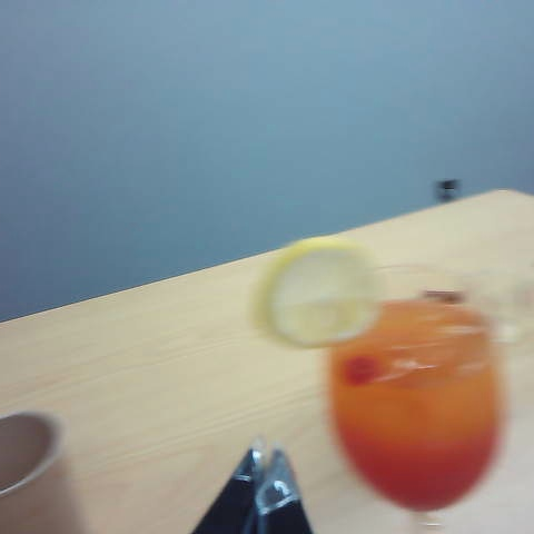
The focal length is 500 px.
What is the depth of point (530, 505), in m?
0.340
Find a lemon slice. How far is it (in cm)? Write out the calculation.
Location: (318, 295)
Edges: (317, 237), (317, 346)
Span in the image = 346 - 237 = 109 px
Real span ≈ 4.5 cm
Distance from the camera = focal length * real span / span in the image = 500 * 4.5 / 109 = 20.6 cm
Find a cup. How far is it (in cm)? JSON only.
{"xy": [25, 495], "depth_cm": 27.9}
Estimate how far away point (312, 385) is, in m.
0.479
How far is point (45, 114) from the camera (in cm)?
139.6
